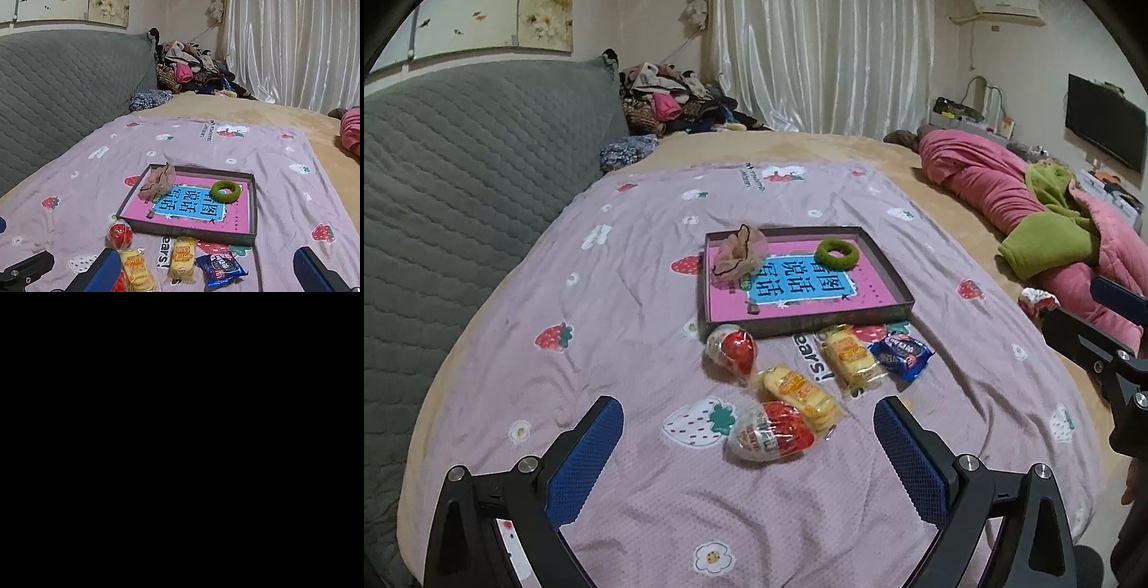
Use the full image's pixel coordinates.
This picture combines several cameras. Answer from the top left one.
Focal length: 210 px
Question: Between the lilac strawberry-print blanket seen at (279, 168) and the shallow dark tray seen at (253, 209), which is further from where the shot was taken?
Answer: It's the lilac strawberry-print blanket.

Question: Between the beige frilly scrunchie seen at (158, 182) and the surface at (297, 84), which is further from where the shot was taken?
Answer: It's the surface at (297, 84).

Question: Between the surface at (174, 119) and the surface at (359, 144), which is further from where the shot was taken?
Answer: It's the surface at (174, 119).

